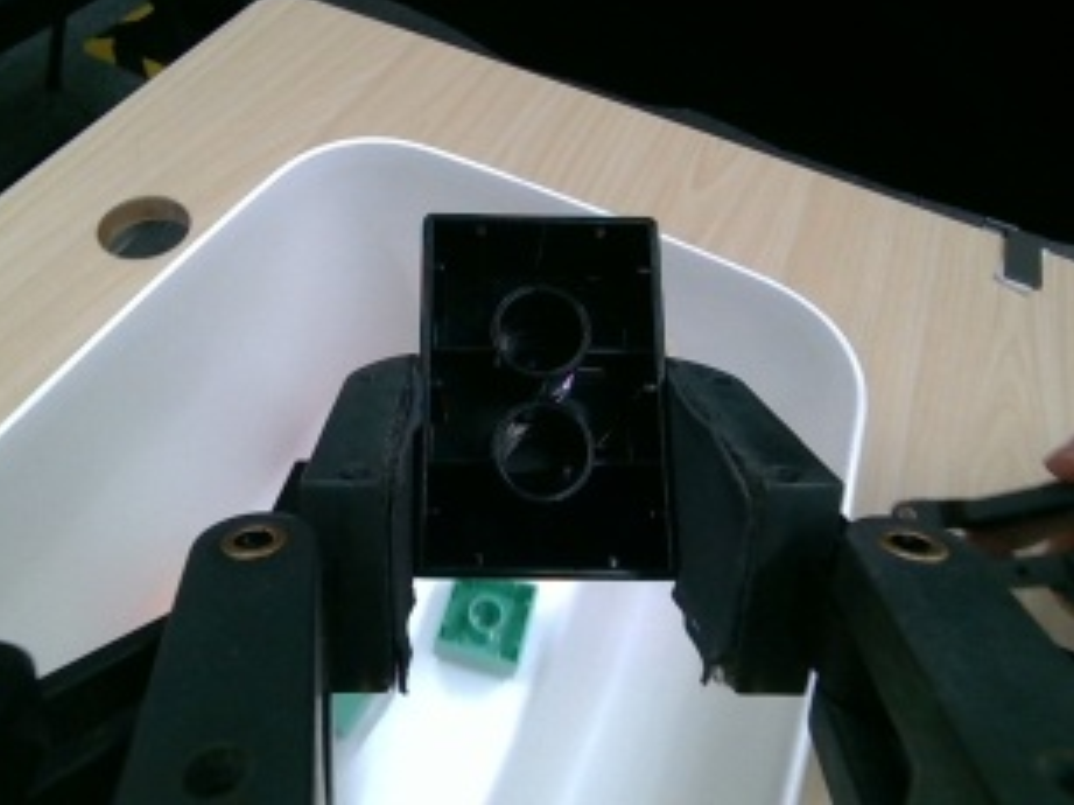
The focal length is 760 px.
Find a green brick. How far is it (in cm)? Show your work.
Pixel: (488, 610)
Endpoints: (445, 613), (527, 632)
Apparent span = sqrt((527 - 445)^2 + (632 - 613)^2) = 84 px
Real span ≈ 3.1 cm
Distance from the camera = focal length * real span / apparent span = 760 * 3.1 / 84 = 28.0 cm
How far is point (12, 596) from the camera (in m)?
0.194
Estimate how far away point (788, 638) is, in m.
0.079
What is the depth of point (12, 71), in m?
1.479
